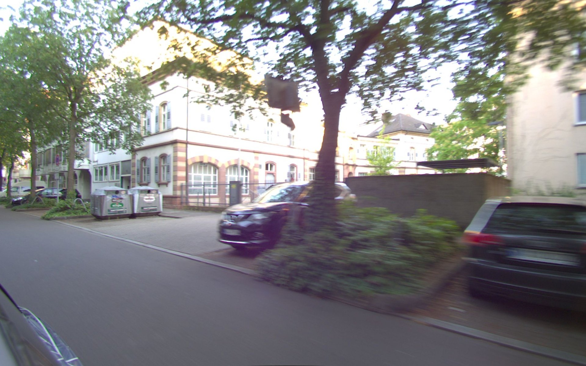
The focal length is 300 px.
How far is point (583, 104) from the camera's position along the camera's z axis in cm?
1376

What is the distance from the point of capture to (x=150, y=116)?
74.6ft

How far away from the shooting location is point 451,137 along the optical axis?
32.4 metres

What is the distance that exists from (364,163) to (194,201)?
2548 cm

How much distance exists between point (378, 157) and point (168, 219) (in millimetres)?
31990

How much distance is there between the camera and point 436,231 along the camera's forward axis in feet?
18.9

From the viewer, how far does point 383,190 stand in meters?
10.9

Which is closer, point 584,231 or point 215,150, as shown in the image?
point 584,231

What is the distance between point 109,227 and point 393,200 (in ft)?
36.7

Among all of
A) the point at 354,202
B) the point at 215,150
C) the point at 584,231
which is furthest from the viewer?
the point at 215,150

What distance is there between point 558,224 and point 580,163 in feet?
46.7

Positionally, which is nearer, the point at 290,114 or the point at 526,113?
the point at 290,114

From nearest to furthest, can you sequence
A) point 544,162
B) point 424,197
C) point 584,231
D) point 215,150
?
1. point 584,231
2. point 424,197
3. point 544,162
4. point 215,150

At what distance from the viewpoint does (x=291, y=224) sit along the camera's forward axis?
661 cm

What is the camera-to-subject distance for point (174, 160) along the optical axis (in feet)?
66.4

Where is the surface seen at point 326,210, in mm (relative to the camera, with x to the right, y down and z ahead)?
(668, 484, 5375)

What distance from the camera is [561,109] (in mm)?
14090

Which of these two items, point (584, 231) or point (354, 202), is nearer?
point (584, 231)

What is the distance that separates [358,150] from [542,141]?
83.1ft

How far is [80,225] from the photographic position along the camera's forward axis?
528 inches

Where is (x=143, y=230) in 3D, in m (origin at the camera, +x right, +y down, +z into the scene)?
(-5.46, 1.76, 11.50)

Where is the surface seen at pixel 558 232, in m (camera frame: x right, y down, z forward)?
(2.95, 0.53, 3.32)

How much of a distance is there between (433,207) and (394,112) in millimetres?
3608
